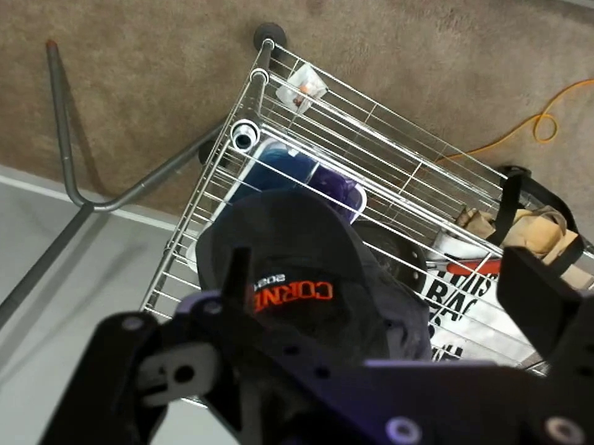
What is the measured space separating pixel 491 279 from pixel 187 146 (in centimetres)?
93.5

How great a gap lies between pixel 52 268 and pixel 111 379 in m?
1.253

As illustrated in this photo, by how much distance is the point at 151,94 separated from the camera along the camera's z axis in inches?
56.18

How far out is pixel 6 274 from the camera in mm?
1116

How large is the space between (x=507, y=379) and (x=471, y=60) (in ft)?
5.061

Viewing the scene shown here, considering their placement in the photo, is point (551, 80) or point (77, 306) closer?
point (77, 306)

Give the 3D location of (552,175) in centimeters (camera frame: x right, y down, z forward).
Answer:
(93.0, -17.0, 166.0)

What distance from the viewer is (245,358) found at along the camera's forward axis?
0.304 ft

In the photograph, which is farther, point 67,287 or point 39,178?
point 39,178

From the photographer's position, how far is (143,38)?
1350mm

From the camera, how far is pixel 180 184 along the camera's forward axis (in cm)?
152.3

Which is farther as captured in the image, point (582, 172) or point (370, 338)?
point (582, 172)

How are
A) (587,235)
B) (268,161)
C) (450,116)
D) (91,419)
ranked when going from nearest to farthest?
1. (91,419)
2. (268,161)
3. (450,116)
4. (587,235)

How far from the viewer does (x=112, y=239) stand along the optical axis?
138.5 centimetres

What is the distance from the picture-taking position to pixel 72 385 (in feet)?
0.288

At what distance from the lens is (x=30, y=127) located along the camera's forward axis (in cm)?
144.4

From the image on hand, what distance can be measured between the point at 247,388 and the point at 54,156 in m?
1.619

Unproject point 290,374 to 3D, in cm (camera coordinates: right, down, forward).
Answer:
(-0.1, 2.8, 8.4)

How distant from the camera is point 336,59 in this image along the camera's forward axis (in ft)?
4.642

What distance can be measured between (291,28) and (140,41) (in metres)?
0.450

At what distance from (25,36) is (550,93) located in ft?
5.410

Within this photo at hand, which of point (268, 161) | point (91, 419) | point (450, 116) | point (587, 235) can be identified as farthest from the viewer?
point (587, 235)

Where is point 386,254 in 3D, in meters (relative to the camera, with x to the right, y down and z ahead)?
(0.163, 0.058, 0.829)
